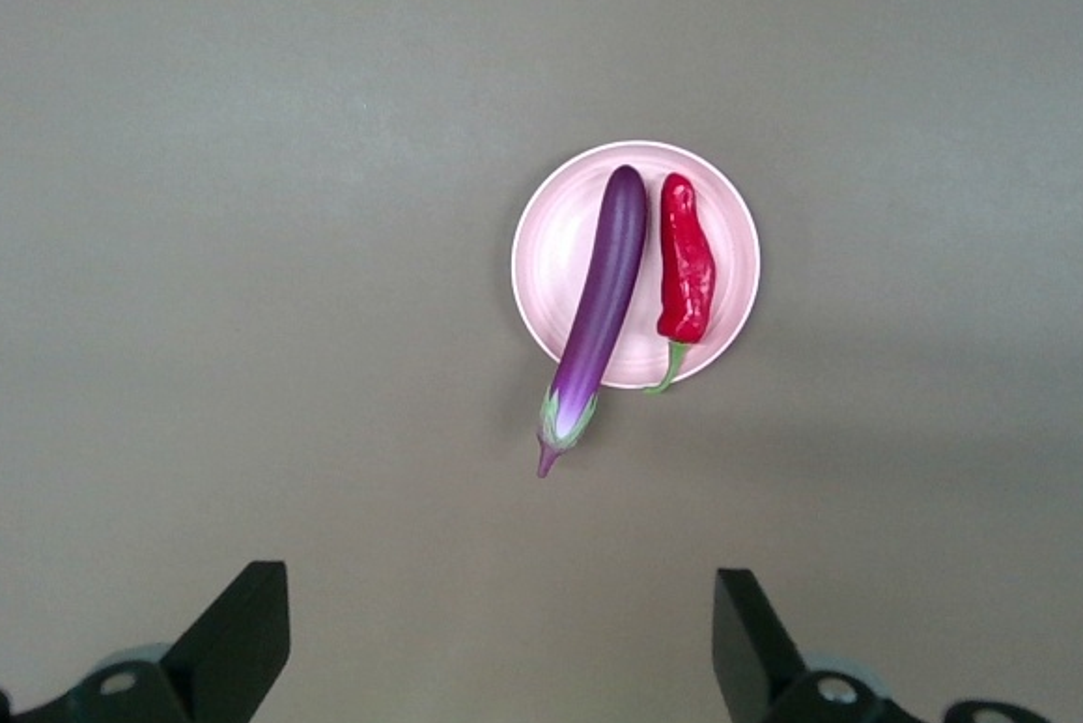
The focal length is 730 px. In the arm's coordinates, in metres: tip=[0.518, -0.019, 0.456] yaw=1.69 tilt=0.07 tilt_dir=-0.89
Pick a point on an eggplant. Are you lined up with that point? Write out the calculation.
Eggplant: pixel (596, 311)
Going straight down, the gripper lands at: (563, 353)
Offset right in the picture ≈ 0.026 m
Offset up in the picture ≈ 0.033 m
Picture right, in the arm's axes = (cos(yaw), sin(yaw)) = (cos(1.69), sin(1.69)) = (-0.119, 0.993)
Picture up, in the arm's axes = (-sin(yaw), cos(yaw)) = (-0.993, -0.119)
Move = offset right * picture right + offset up * picture up = 0.026 * (-0.119, 0.993) + 0.033 * (-0.993, -0.119) = (-0.036, 0.022) m
Target = tip + move = (0.518, -0.019) + (-0.036, 0.022) = (0.482, 0.003) m
Length of the move = sqrt((-0.036)^2 + 0.022^2) = 0.042 m
Lined up (within 0.02 m)? 0.042 >= 0.02, so no
